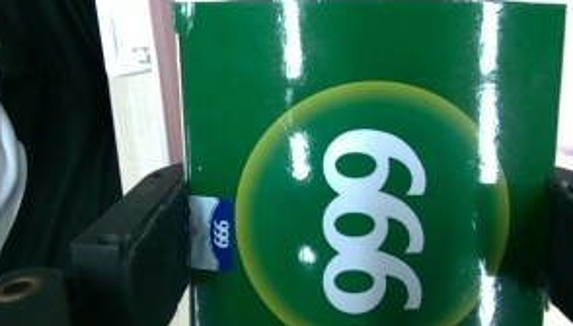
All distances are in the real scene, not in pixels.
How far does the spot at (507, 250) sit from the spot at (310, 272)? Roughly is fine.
0.04 m
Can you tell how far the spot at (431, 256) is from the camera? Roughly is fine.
0.08 m
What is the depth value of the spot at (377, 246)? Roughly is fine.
0.08 m
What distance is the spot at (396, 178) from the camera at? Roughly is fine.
0.07 m
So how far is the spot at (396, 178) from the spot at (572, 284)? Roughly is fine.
0.04 m
